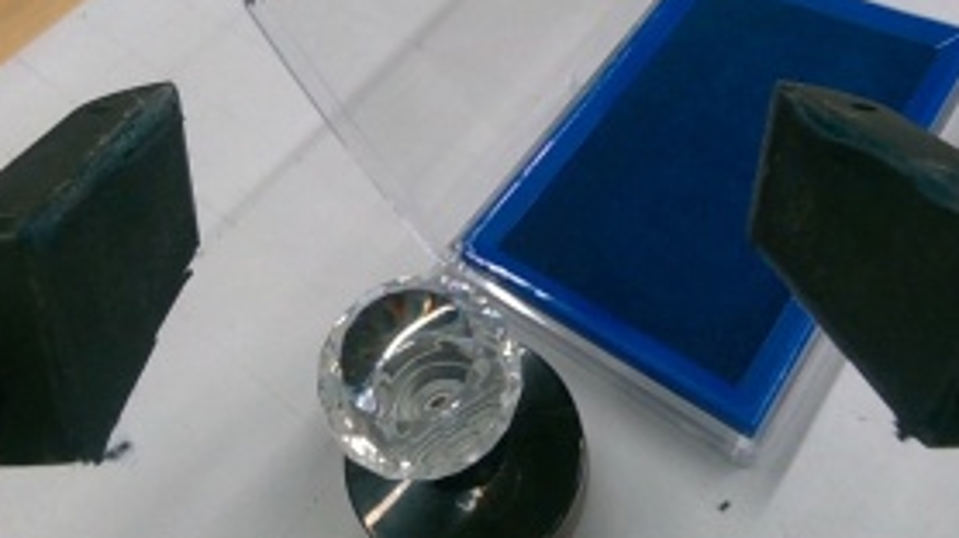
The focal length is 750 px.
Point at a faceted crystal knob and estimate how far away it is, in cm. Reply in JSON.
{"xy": [422, 353], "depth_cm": 13.2}
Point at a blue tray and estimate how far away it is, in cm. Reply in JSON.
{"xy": [608, 236], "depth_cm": 19.2}
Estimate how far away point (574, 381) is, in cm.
18.6
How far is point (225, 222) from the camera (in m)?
0.24
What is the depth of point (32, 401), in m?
0.07
